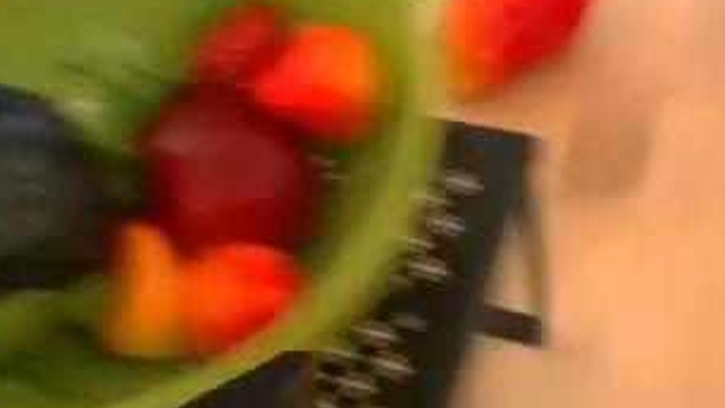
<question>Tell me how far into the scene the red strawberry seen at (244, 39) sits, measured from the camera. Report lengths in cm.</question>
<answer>Approx. 21.3 cm</answer>
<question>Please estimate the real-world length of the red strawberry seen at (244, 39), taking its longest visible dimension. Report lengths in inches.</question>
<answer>Approx. 1.2 in</answer>
